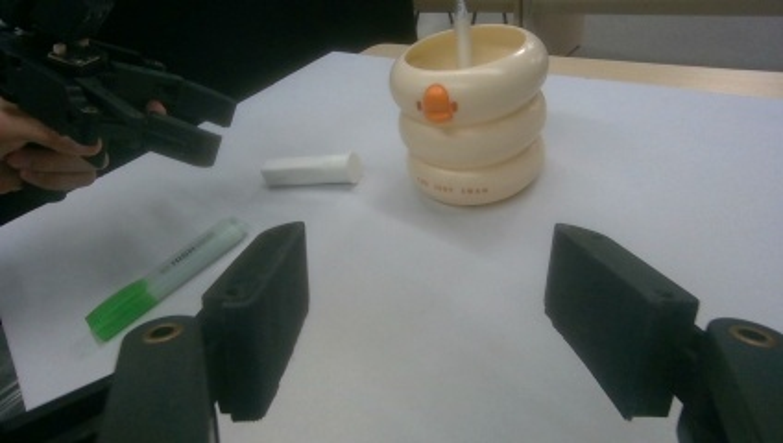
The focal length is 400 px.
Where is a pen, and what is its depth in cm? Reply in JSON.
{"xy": [143, 294], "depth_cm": 27.7}
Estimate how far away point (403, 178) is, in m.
0.337
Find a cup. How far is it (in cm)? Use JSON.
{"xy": [473, 106], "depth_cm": 23.4}
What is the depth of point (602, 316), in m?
0.080
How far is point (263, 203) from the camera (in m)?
0.351
